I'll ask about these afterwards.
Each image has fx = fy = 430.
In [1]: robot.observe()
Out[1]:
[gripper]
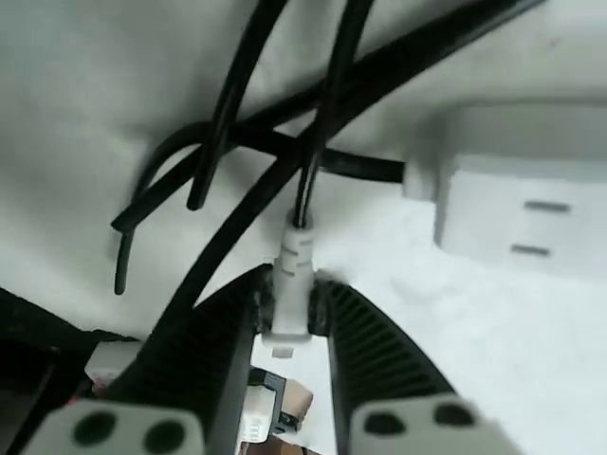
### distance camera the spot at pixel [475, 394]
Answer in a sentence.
The depth at the spot at pixel [475, 394] is 174 mm.

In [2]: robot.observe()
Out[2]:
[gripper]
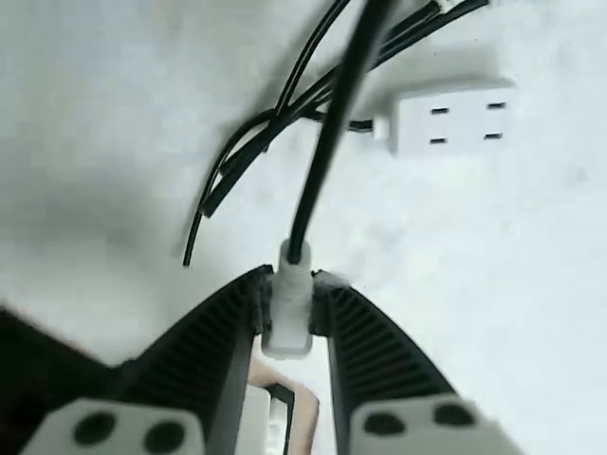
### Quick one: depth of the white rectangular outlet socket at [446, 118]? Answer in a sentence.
The white rectangular outlet socket at [446, 118] has a depth from the camera of 172 mm.

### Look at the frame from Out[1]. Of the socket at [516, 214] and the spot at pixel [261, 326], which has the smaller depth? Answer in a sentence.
Out of the socket at [516, 214] and the spot at pixel [261, 326], closest to the camera is the socket at [516, 214].

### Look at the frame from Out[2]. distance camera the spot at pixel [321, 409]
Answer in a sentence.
The distance between the lens and the spot at pixel [321, 409] is 259 mm.

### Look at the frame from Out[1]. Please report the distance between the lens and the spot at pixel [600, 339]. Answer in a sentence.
The camera is separated from the spot at pixel [600, 339] by 131 mm.

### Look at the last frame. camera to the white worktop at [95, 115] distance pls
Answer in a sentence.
The depth at the white worktop at [95, 115] is 191 mm.

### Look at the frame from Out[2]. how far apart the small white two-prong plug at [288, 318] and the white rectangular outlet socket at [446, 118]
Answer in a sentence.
The 3D distance between the small white two-prong plug at [288, 318] and the white rectangular outlet socket at [446, 118] comes to 104 mm.

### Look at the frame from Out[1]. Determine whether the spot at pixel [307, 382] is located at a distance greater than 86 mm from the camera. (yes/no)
Yes

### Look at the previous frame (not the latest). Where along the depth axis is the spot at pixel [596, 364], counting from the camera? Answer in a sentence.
From the lens, the spot at pixel [596, 364] is about 141 mm away.

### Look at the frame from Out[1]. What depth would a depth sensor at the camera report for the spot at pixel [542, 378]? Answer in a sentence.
By my estimate, the spot at pixel [542, 378] is 154 mm from the camera.

